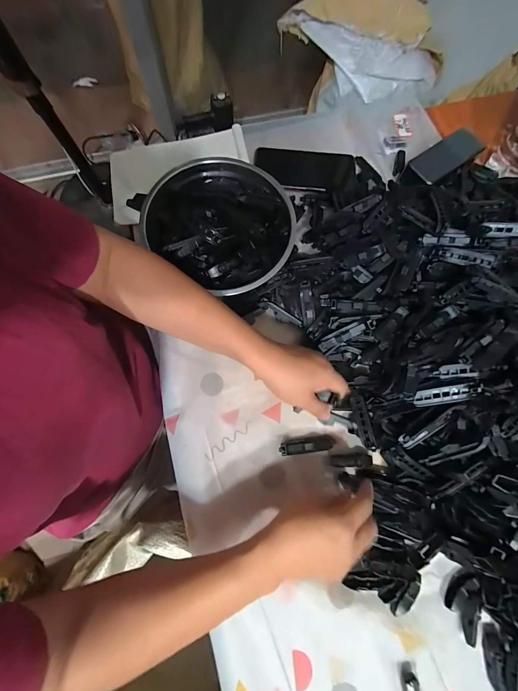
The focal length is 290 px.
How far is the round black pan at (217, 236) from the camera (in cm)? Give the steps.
Opposite edges: (162, 177), (284, 265)
Physical size across the line of sight ≈ 21.5 cm
Size in pixels = sqrt((284 - 162)^2 + (265 - 177)^2) = 150 px
Depth = focal length * physical size / size in pixels = 290 * 21.5 / 150 = 41.6 cm
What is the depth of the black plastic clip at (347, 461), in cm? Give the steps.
Opposite edges: (328, 460), (372, 460)
Physical size across the line of sight ≈ 5.7 cm
Size in pixels = 372 - 328 = 44 px
Depth = focal length * physical size / size in pixels = 290 * 5.7 / 44 = 37.6 cm
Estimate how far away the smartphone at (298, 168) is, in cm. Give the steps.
Opposite edges: (253, 163), (354, 173)
Physical size across the line of sight ≈ 18.2 cm
Size in pixels = sqrt((354 - 253)^2 + (173 - 163)^2) = 101 px
Depth = focal length * physical size / size in pixels = 290 * 18.2 / 101 = 52.3 cm
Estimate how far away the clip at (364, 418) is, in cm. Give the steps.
Opposite edges: (353, 391), (370, 451)
Physical size across the line of sight ≈ 8.1 cm
Size in pixels = sqrt((370 - 353)^2 + (451 - 391)^2) = 62 px
Depth = focal length * physical size / size in pixels = 290 * 8.1 / 62 = 37.9 cm
